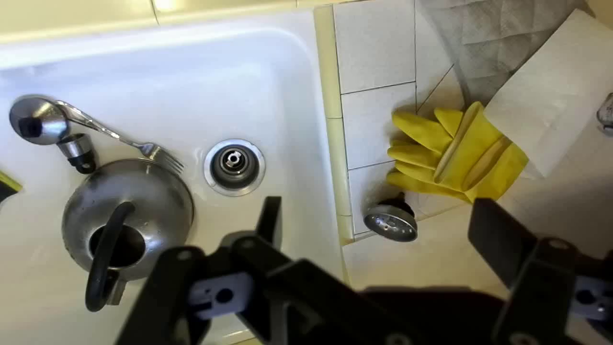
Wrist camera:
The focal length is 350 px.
<question>Suppose two copies of the sponge slid sideways at the same speed in opposite directions. Which way, right or left, is the one that exits the photo last going?
Options: left | right</question>
<answer>right</answer>
<question>Which half of the photo could be discarded by mistake without losing the sponge, left or right?
Options: right | left</question>
<answer>right</answer>
